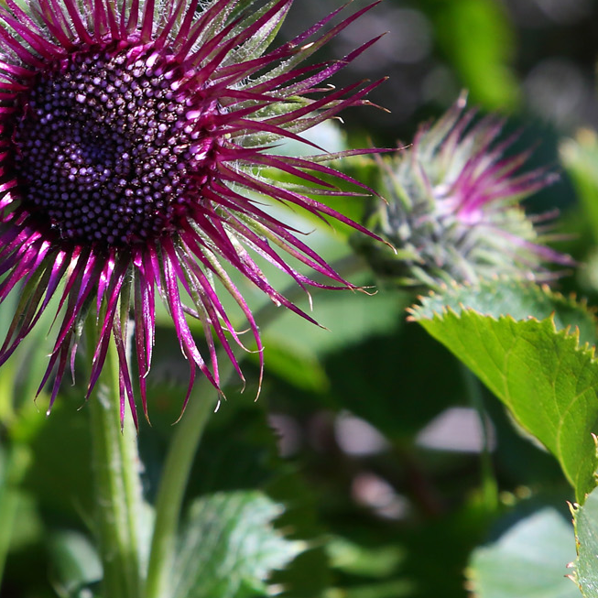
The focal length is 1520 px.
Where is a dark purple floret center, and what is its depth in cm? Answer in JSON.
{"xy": [110, 145], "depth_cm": 14.6}
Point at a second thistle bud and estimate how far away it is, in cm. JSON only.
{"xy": [462, 206], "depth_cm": 16.6}
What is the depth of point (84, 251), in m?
0.145
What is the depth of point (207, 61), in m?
0.144
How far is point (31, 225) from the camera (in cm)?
14.7
